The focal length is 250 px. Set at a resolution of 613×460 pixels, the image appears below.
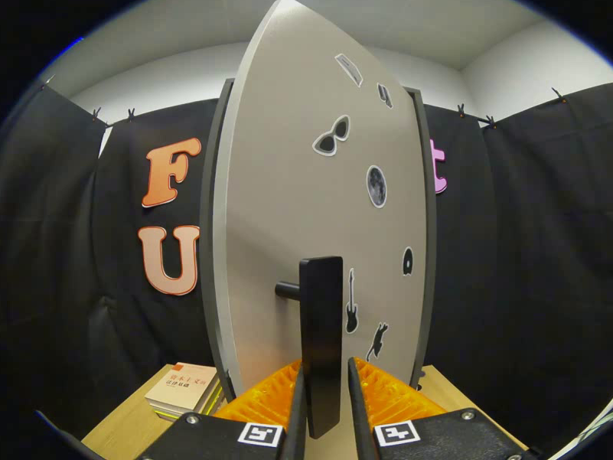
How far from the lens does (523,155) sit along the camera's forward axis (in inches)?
29.43

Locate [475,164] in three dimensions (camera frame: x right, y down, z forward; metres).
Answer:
(0.716, -0.350, 0.878)

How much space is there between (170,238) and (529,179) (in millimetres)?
1421

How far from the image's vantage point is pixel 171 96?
2.776ft

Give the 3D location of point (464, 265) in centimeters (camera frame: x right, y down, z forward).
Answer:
(61.8, 14.6, 83.9)

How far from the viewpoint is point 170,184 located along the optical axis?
29.94 inches

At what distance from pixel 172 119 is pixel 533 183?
1489 millimetres

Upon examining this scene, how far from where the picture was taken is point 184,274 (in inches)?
29.05

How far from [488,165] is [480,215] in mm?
288

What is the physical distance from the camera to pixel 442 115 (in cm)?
89.4

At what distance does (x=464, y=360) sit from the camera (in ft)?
2.53

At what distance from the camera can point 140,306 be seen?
72.4 centimetres

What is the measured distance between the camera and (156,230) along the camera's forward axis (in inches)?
29.35

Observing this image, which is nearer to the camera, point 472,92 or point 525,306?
point 525,306

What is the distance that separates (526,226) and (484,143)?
19.13 inches
